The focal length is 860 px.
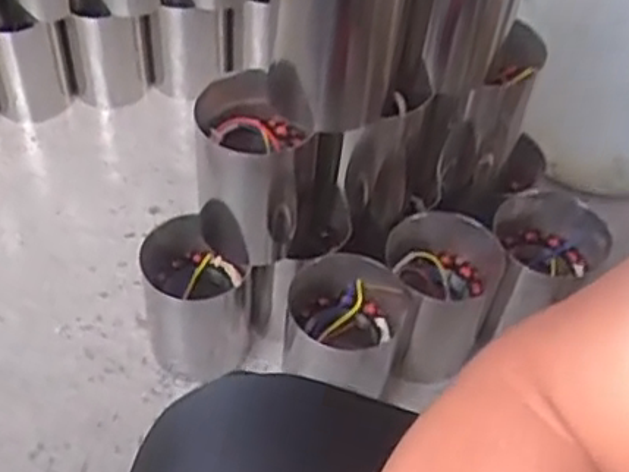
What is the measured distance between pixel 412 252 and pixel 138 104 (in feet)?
1.79

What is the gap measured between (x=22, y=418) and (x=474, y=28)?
624 millimetres

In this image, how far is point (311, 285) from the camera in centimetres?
93.5

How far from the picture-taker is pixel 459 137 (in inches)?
41.26

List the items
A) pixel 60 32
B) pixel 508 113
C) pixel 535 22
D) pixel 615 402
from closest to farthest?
1. pixel 615 402
2. pixel 535 22
3. pixel 508 113
4. pixel 60 32

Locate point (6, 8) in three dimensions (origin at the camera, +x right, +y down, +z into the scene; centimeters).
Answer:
(-42.7, -31.7, 116.8)

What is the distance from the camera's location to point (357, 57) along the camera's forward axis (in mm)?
865

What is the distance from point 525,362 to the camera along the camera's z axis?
1.127 feet

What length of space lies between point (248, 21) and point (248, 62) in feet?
0.39

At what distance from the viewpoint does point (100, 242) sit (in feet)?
3.66

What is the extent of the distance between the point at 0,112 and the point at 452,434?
3.566 feet

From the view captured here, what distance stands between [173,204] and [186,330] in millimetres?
249

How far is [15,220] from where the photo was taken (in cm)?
116.7

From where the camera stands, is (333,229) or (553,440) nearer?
(553,440)

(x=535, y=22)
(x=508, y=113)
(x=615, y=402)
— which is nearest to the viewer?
(x=615, y=402)

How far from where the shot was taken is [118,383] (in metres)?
0.98

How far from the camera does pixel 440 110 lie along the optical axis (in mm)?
922

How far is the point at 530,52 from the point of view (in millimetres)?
926

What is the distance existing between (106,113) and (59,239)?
255 millimetres

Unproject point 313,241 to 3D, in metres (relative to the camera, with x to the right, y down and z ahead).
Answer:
(-0.004, 0.007, 1.015)

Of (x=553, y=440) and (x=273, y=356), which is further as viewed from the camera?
(x=273, y=356)

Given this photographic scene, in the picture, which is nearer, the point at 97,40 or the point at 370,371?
the point at 370,371

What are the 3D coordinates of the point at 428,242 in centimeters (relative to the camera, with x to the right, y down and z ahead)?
(12.5, 0.9, 98.8)
